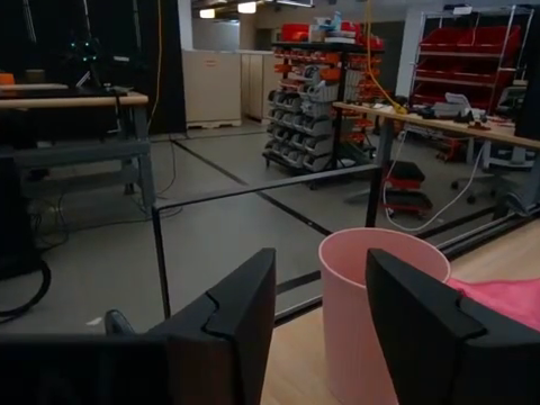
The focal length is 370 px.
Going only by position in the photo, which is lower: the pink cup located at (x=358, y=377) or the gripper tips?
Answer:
The pink cup located at (x=358, y=377).
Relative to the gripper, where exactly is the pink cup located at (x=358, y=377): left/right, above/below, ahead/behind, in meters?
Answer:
0.031 m to the right, 0.131 m down and 0.089 m forward.
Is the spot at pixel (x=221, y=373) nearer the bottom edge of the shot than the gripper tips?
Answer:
Yes.
